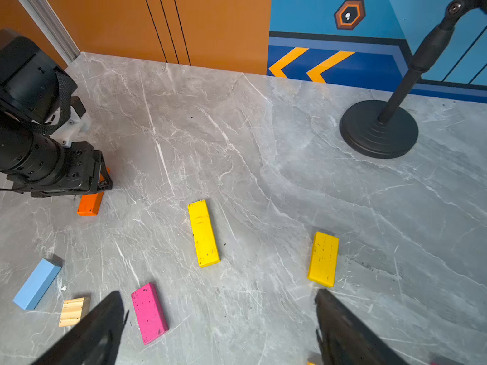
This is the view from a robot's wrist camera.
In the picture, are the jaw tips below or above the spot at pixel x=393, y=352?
above
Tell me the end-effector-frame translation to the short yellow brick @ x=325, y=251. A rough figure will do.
right by 5in; down by 4in; forward by 6in
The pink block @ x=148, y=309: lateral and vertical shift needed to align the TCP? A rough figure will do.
left by 4in; down by 7in
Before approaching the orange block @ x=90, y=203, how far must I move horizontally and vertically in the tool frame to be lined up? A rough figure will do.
left by 9in; down by 4in
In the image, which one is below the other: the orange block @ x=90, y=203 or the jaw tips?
the jaw tips
